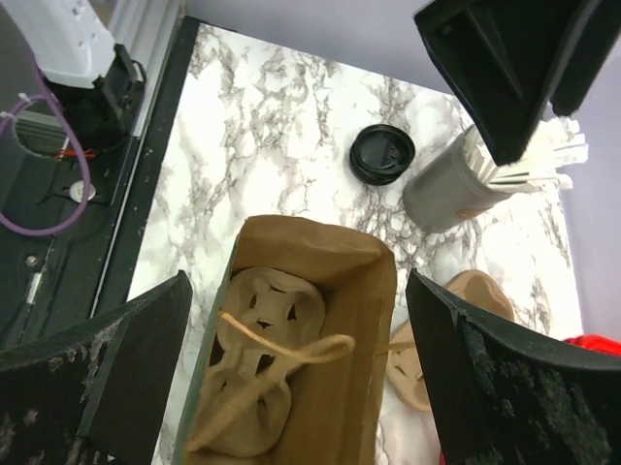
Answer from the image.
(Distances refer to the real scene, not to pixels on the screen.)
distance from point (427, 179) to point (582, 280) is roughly 0.362 meters
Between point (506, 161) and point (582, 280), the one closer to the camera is point (506, 161).
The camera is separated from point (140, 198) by 0.509 meters.
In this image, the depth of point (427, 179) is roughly 0.560 meters.
